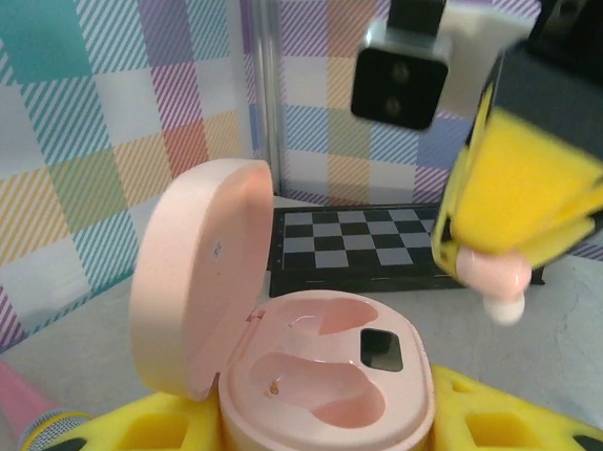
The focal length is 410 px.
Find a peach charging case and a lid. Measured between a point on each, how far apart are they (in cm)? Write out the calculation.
Peach charging case: at (319, 373), depth ≈ 7.5 cm
Lid: at (211, 279), depth ≈ 7.0 cm
Gap in the image plane ≈ 2.5 cm
Depth gap = 7.5 - 7.0 = 0.5 cm
Total distance = sqrt(gap in the image plane^2 + depth gap^2) = sqrt(2.5^2 + 0.5^2) = 2.5 cm
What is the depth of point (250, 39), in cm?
73.5
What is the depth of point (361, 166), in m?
0.787
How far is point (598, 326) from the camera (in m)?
0.461
